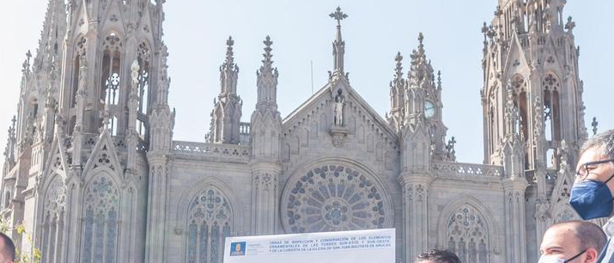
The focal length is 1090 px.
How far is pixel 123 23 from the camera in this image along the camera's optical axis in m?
38.8

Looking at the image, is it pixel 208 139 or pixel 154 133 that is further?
pixel 208 139

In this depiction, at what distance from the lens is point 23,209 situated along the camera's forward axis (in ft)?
127

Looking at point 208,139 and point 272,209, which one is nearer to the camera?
point 272,209

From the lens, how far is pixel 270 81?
38.5 m

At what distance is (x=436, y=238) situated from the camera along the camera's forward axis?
38.8 m

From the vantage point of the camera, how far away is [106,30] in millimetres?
38534

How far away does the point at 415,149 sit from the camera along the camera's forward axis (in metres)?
39.2

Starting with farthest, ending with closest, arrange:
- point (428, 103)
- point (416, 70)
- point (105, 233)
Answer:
point (428, 103) → point (416, 70) → point (105, 233)

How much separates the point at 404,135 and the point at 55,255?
13.1 metres

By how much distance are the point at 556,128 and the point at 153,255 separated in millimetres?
17130

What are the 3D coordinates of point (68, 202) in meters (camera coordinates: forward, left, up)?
(34.94, 7.75, -2.30)

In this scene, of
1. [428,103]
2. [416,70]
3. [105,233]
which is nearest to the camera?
[105,233]

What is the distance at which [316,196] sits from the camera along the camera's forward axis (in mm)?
38961

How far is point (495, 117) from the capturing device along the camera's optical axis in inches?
1711

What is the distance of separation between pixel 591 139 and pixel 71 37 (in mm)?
34701

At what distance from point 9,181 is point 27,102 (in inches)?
161

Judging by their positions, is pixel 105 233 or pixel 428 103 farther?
pixel 428 103

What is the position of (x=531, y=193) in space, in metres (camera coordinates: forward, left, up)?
(40.87, -8.25, -2.31)

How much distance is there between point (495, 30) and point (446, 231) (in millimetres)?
10071

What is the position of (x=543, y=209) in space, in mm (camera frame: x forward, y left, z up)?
(39905, -8486, -2807)

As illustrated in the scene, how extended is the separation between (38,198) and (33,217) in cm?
69

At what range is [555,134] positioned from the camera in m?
43.0
